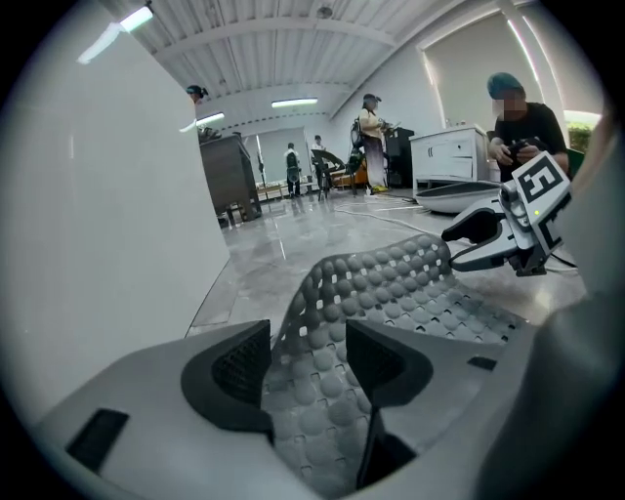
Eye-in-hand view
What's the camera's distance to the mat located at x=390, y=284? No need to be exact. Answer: Roughly 21cm.
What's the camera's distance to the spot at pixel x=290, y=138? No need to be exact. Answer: Roughly 427cm.
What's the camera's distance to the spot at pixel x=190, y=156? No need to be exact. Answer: Roughly 30cm.
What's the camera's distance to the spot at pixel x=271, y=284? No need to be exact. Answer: Roughly 30cm.
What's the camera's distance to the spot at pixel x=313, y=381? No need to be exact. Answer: Roughly 12cm.
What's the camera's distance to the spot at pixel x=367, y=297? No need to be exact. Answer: Roughly 19cm.
